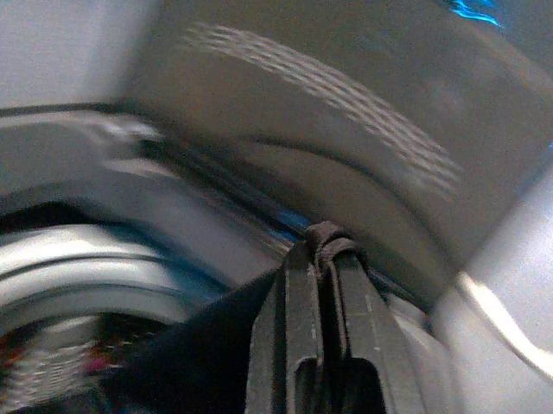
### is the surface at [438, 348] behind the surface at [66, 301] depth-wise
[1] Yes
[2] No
2

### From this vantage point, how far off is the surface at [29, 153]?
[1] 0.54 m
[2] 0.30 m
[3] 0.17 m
2

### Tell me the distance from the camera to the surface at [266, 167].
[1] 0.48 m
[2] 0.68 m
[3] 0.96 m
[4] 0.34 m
4

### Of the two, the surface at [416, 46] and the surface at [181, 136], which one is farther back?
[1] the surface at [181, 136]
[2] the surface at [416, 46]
1

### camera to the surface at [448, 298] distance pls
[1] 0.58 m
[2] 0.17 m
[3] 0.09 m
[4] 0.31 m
4

